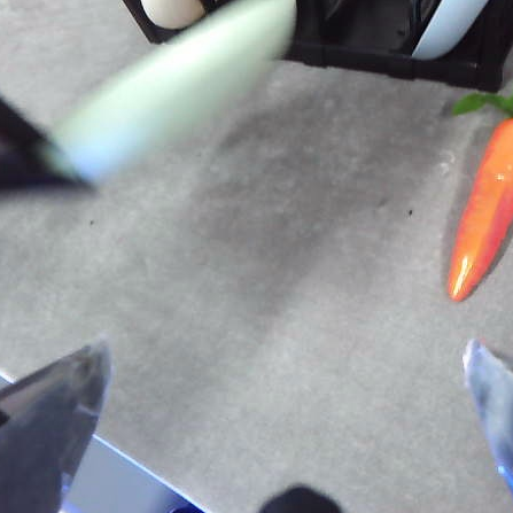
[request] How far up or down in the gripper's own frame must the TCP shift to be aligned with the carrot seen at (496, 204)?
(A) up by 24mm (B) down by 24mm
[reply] B
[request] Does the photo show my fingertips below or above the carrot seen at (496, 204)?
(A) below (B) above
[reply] A
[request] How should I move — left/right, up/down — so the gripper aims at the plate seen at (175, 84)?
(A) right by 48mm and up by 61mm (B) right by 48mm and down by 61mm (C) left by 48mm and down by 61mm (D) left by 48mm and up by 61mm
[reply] D
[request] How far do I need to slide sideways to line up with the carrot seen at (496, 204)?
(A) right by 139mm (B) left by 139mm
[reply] A
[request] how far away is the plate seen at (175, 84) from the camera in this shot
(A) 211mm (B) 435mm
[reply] A
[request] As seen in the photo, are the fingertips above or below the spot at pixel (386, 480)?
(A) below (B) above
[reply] B
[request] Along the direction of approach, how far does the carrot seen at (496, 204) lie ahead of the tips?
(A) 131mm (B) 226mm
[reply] B
